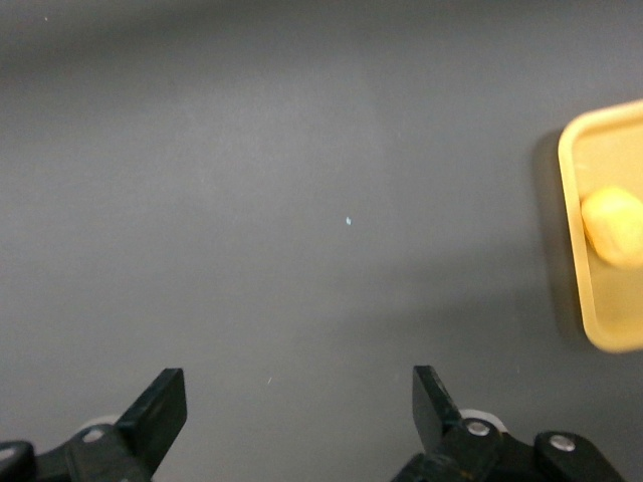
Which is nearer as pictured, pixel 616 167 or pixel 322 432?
pixel 616 167

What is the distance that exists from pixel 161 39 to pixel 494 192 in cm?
42.2

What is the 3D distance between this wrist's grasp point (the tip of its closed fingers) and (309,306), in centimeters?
31.0

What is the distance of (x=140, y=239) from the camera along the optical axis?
47.6cm

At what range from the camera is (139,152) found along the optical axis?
46.3 centimetres

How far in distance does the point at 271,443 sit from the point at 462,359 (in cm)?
26.5

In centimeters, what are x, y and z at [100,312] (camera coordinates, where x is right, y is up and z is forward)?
(-28.5, -8.6, 49.2)

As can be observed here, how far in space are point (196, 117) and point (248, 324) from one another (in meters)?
0.255

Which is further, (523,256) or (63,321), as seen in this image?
(63,321)

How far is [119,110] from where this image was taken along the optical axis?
1.503 feet

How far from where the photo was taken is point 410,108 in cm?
43.8

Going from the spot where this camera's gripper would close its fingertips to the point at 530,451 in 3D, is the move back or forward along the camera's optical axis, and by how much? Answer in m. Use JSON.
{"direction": "back", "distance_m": 0.062}

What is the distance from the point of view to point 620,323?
44.5cm

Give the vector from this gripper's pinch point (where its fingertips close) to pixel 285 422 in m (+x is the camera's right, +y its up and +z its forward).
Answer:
(-0.039, -0.164, 0.331)

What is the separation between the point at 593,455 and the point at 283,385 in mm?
431

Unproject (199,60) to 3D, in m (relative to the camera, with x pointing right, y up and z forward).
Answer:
(-0.144, 0.213, 0.445)

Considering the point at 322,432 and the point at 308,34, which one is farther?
the point at 322,432

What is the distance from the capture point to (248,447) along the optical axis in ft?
1.650

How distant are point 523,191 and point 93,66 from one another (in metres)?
0.520

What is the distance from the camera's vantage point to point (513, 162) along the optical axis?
1.436 feet

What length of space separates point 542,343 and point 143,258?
0.495 meters

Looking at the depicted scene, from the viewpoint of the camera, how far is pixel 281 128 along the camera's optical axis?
1.473 ft

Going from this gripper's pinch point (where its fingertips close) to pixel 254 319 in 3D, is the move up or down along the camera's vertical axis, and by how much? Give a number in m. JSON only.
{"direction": "down", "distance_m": 0.030}

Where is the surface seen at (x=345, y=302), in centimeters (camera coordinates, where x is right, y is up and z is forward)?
(2.5, -6.9, 47.1)

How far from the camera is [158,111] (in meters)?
0.455
